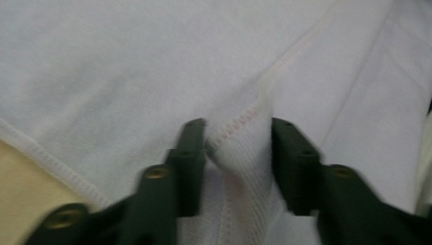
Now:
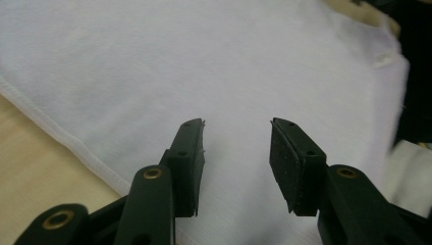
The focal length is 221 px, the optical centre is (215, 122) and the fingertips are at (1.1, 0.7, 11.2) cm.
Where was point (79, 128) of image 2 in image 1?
[35, 124]
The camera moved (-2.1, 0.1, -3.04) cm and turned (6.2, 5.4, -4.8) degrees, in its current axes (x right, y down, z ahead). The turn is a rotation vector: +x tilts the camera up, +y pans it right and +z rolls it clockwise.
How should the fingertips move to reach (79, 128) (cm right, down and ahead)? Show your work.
Same point in image 1: (35, 124)
Lens distortion: small
With the camera's turn undone = (35, 124) rotated by (-6.2, -5.4, 4.8) degrees = (-4, 132)
Parallax in x = -4 - 79 = -83 px
Pixels from centre = -4 - 215 = -219 px
Depth = (focal length * move right - pixels from centre * move ahead) / parallax = (221 * (-2.1) - (-219) * (-3.04)) / (-83) = (-464.1 - 665.76) / (-83) = -1129.86 / (-83) = 13.6 cm
Right of the camera = (x - centre x) * depth / focal length = (79 - 215) * 13.6 / 221 = -8.4 cm
Down from the camera = (y - centre y) * depth / focal length = (128 - 122) * 13.6 / 221 = 0.4 cm
From the fingertips = (right, down, depth) - fingertips = (-8.4, 0.4, 13.6) - (1.1, 0.7, 11.2) = (-9.5, -0.3, 2.4) cm
Between the fingers? no
